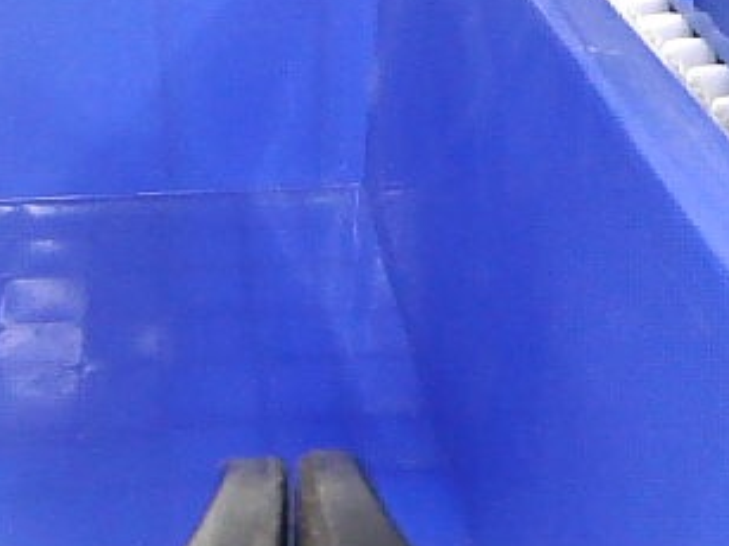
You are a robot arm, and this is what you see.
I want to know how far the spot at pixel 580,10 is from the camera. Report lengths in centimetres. roughly 29.8 centimetres
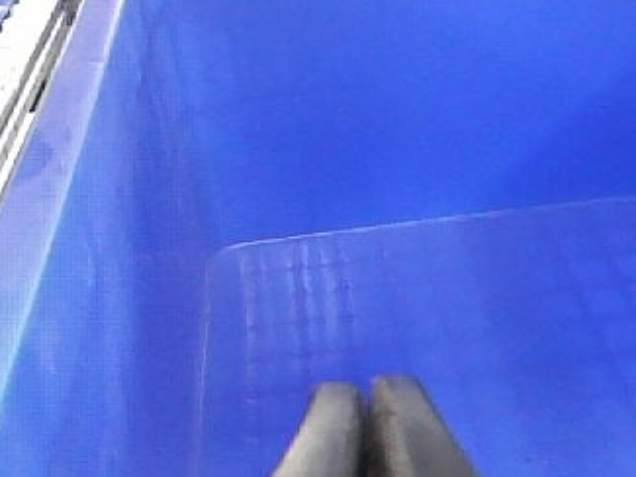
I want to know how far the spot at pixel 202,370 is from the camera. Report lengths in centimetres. roughly 41.0 centimetres
